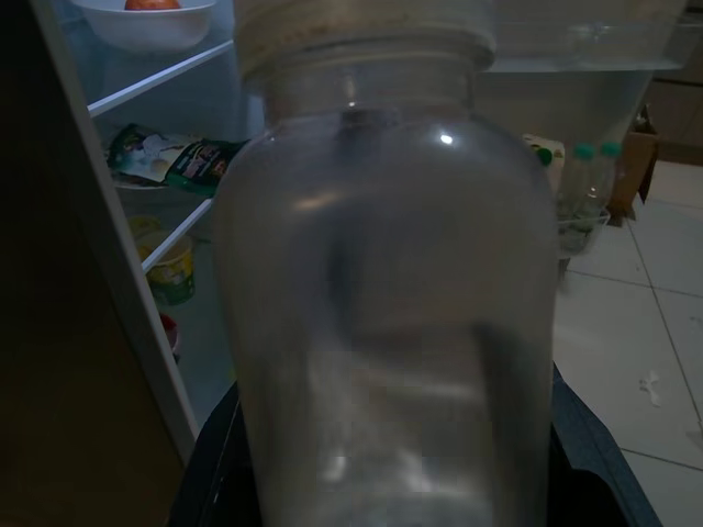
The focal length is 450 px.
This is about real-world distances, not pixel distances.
[request] From pixel 571,407, how far is pixel 263,473?
[reply] 5.3 centimeters
[request] What is the direct line distance between pixel 214,460 and pixel 572,423?
[reply] 5.6 centimeters
[request] the depth at pixel 572,423?
[reply] 7.0 centimeters
[request] What's the distance to pixel 218,492 from the camera position?
[reply] 6.3 centimeters
